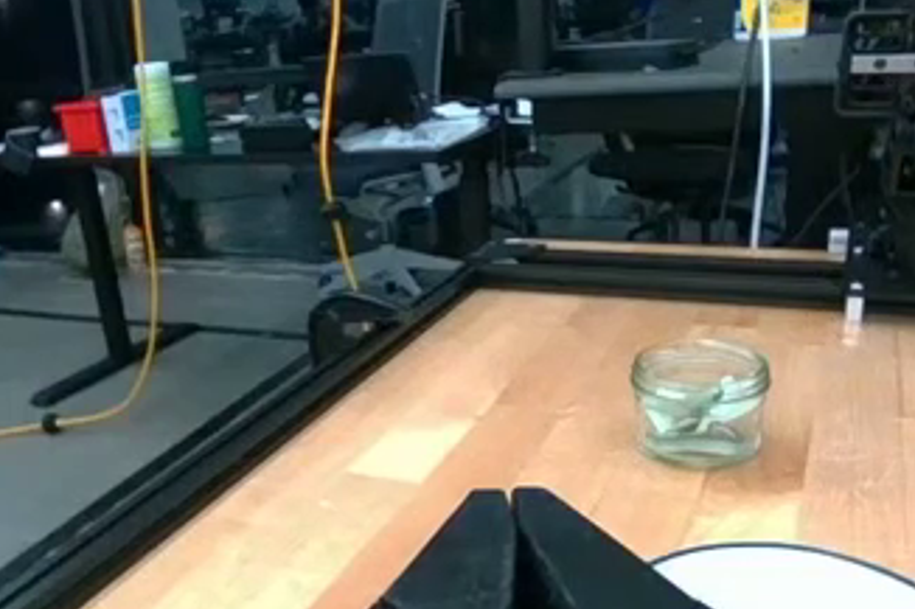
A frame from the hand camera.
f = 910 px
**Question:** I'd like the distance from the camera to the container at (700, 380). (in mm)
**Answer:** roughly 490mm

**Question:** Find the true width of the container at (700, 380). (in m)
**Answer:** roughly 0.063m

